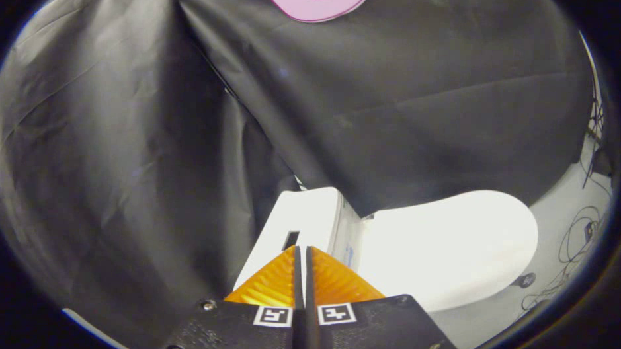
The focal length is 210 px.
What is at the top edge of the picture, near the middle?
Part of a rounded pink-purple object
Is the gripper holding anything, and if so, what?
Nothing clearly visible
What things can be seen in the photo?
A gripper with orange fingers, a white boxy object with a rounded white part beside it, a black sheet, part of a pink-purple object, and some thin dark cables.
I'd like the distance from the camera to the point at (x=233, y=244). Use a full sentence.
The camera sees the point at (x=233, y=244) at a depth of 50.0 cm.
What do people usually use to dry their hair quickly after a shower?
A hair dryer
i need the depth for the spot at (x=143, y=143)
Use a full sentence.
The camera's distance to the spot at (x=143, y=143) comes out to 35.1 cm.
